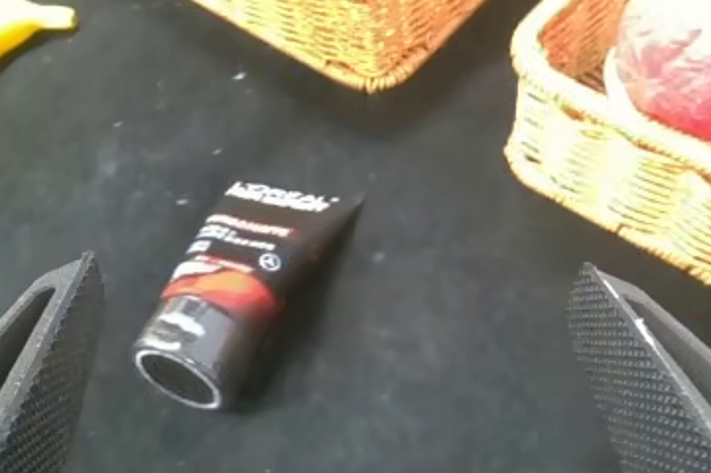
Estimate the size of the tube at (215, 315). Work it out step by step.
Real size ≈ 12.0 cm
Edge pixels: (165, 393), (296, 192)
Size in the image = √((296 - 165)² + (393 - 192)²) = 240 px
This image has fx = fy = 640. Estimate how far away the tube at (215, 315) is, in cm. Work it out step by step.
Depth = focal length × real size / size in the image = 640 × 12.0 / 240 = 32.0 cm
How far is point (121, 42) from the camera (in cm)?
42.8
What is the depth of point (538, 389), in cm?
26.2
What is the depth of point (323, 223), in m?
0.31
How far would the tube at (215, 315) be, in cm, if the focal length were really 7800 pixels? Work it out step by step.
Depth = focal length × real size / size in the image = 7800 × 12.0 / 240 = 390.0 cm
